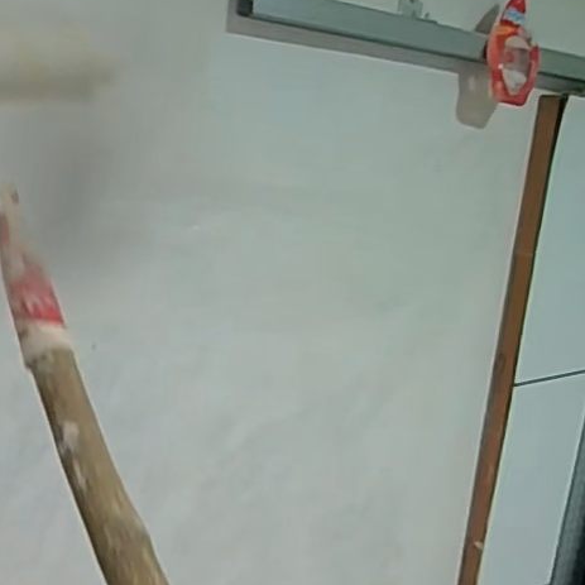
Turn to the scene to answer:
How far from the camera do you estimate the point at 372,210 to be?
86.8 cm

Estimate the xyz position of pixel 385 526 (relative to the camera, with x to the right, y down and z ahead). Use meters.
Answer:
(0.136, 0.341, 1.031)

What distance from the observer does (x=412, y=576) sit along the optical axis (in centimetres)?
110.5

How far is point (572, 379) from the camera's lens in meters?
1.214

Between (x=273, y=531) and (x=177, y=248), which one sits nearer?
(x=177, y=248)

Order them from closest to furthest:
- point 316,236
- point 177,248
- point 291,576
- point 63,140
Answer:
point 63,140 → point 177,248 → point 316,236 → point 291,576

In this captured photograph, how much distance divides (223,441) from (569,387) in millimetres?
682

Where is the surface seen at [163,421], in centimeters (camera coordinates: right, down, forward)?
(-13.8, 13.8, 75.0)

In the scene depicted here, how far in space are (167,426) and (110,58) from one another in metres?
0.377

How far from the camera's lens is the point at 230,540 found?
869 millimetres

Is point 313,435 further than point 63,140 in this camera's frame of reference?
Yes

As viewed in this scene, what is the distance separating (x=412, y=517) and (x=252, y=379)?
1.323 ft

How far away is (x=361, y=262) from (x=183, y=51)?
342 millimetres

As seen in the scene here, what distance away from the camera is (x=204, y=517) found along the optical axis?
2.730 feet

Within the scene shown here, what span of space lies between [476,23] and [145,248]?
1.722ft

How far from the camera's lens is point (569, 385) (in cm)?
122.1

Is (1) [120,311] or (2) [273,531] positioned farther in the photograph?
(2) [273,531]

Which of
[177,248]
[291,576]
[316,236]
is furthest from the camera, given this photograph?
[291,576]

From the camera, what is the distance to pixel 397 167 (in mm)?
869

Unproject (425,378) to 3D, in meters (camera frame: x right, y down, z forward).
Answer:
(0.187, 0.122, 1.003)

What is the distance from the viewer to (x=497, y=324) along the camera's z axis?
1059 mm

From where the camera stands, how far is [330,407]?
912 millimetres

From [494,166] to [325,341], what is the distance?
344 millimetres
